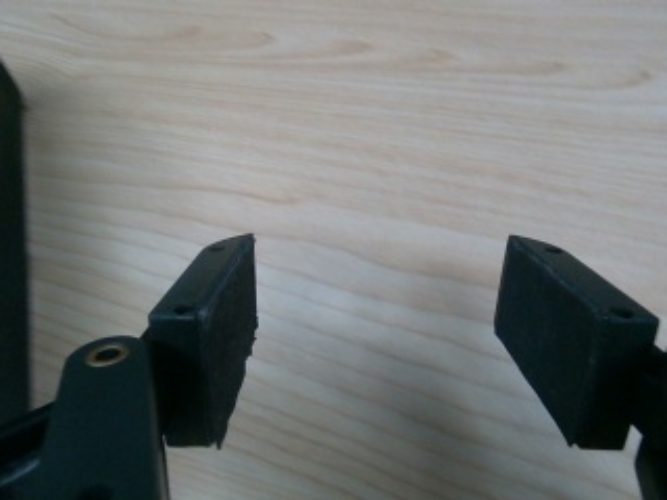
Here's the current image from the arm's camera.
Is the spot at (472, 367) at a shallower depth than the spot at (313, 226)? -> yes
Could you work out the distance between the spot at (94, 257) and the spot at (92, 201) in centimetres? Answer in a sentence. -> Between the spot at (94, 257) and the spot at (92, 201), the distance is 2.8 cm.
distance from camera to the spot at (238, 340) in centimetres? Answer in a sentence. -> The spot at (238, 340) is at a depth of 8.9 cm.
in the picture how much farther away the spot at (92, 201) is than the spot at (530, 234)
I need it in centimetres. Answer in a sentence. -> Relative to the spot at (530, 234), the spot at (92, 201) is further back by 2.8 cm.
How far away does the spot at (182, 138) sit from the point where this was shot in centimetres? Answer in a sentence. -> In camera coordinates, the spot at (182, 138) has a depth of 19.0 cm.
